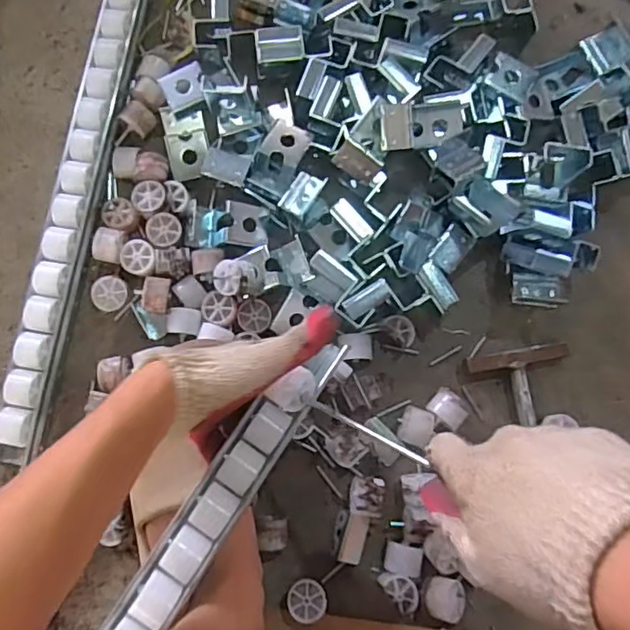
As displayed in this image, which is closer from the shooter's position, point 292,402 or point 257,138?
point 292,402

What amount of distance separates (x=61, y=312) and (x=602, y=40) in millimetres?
642

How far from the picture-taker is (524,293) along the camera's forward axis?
1.886ft

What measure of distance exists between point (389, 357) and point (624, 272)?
0.871 ft

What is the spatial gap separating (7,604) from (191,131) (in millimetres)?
486

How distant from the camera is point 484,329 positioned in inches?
23.88

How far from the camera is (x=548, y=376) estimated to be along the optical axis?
1.988 feet

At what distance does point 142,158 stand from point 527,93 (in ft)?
1.375

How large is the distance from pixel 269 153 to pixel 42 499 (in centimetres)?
41.2

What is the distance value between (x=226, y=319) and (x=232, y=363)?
186mm

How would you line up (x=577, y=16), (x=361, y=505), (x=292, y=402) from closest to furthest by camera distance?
(x=292, y=402) → (x=361, y=505) → (x=577, y=16)

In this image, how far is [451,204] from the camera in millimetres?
584

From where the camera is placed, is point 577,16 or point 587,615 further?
point 577,16

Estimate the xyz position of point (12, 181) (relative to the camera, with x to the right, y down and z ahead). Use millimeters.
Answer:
(-325, -143, 591)

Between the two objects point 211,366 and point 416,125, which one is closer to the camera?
point 211,366

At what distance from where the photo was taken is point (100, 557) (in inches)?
21.31

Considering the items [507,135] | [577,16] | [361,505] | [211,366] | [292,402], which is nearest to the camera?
[211,366]

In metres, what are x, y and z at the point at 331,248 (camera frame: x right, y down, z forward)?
(0.015, -0.068, 0.581)

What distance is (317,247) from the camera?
0.579 meters

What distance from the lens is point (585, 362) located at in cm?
61.0

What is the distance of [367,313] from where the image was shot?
56.0 centimetres

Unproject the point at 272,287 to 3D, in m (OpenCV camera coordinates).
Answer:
(-0.044, -0.029, 0.579)

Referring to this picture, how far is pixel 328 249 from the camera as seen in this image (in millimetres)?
581
